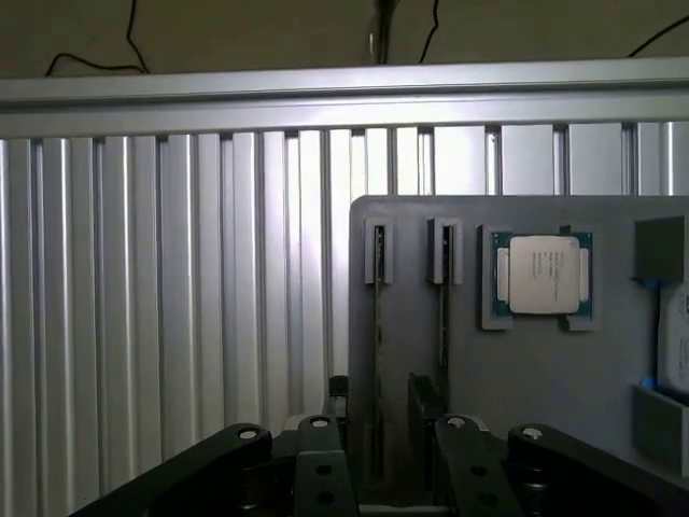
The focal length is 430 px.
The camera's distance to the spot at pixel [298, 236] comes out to 256 mm.
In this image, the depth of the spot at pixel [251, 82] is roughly 255 mm.
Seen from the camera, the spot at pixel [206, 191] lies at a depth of 258 mm.
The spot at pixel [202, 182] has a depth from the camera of 258 mm.
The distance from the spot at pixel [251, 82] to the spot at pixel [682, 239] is 246 mm.
